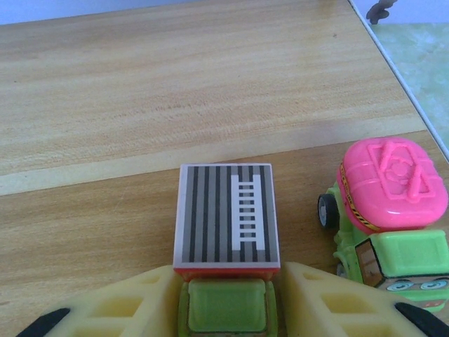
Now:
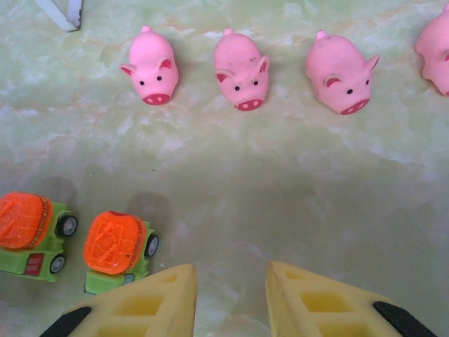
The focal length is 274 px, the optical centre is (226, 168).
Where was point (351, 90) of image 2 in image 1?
out of view
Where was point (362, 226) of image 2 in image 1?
out of view
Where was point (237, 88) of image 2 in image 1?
out of view
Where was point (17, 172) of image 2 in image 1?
out of view
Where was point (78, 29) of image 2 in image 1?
out of view
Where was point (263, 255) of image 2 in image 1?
out of view
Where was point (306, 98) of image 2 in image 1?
out of view
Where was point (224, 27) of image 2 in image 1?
out of view
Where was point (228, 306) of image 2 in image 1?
out of view
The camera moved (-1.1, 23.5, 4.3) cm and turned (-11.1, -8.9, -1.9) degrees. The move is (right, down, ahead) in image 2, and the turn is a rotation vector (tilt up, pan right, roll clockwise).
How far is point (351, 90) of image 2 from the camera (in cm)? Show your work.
Same point in image 1: out of view, so can't triangulate
Depth by eye ~ 14.9 cm
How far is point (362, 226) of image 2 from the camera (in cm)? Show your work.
Same point in image 1: out of view, so can't triangulate
Depth by eye ~ 14.9 cm
